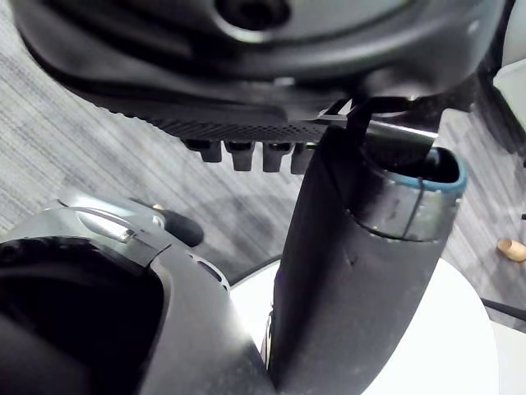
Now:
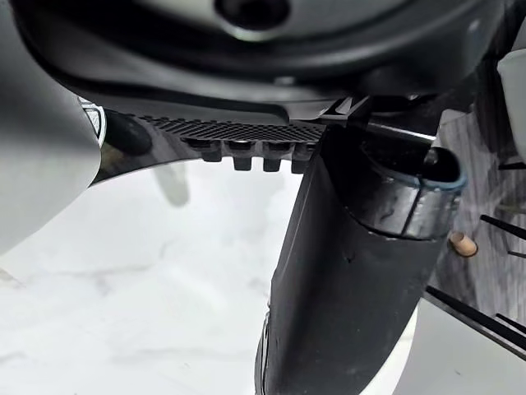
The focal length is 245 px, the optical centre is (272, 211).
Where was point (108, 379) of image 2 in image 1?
out of view
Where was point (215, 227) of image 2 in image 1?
hidden
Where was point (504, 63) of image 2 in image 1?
[499, 79]
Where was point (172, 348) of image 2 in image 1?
out of view
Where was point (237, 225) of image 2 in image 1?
hidden
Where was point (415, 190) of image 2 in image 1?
on the gripper
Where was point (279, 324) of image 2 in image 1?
on the gripper
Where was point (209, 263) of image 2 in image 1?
hidden
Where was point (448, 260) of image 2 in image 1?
[502, 269]
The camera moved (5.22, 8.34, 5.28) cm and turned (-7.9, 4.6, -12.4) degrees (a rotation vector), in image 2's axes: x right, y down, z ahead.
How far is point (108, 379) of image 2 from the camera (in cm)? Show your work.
Match in image 1: out of view, so can't triangulate
Estimated depth ~ 27.9 cm
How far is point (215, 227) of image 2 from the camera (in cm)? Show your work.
Match in image 1: hidden, so can't triangulate
Estimated depth ~ 27.6 cm
